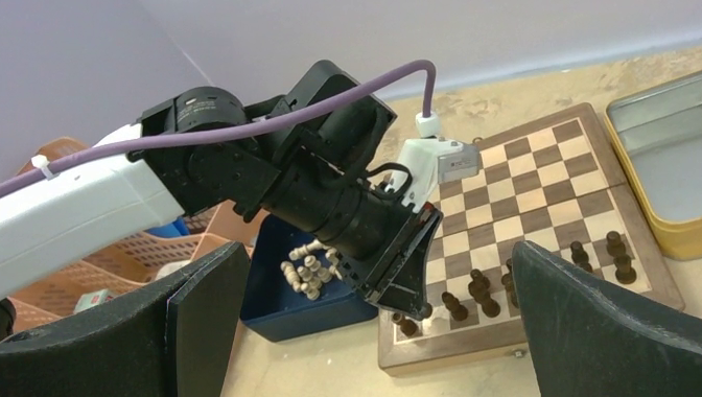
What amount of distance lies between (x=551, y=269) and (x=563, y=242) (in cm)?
36.9

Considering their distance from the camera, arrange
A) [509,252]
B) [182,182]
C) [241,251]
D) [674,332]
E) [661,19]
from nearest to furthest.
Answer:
[674,332], [241,251], [182,182], [509,252], [661,19]

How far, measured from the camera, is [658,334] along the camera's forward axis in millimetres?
69

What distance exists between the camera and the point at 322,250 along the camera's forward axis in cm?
66.1

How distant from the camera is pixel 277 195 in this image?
1.072 ft

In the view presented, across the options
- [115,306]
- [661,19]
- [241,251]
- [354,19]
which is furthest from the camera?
[354,19]

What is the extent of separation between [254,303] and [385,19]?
1.576 ft

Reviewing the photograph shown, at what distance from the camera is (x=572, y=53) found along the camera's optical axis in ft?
2.123

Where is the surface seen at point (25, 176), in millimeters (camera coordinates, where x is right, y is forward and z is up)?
(-206, 301, 14)

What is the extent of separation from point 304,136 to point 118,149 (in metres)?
0.114

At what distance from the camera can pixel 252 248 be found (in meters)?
0.705

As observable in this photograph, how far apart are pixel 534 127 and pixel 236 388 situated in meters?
0.507

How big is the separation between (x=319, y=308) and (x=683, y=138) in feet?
1.468

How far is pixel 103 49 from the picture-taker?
857mm

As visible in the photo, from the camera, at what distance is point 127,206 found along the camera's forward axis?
0.971 feet

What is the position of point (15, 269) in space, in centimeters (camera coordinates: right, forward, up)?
(-20.9, 29.5, -4.4)

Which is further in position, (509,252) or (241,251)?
(509,252)

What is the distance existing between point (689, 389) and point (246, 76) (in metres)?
0.992

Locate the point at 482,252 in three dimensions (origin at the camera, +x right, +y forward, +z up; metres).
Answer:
(0.144, 0.488, -0.059)

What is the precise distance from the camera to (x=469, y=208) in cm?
53.6

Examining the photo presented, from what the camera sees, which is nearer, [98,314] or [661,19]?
[98,314]

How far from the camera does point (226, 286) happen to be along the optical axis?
132mm
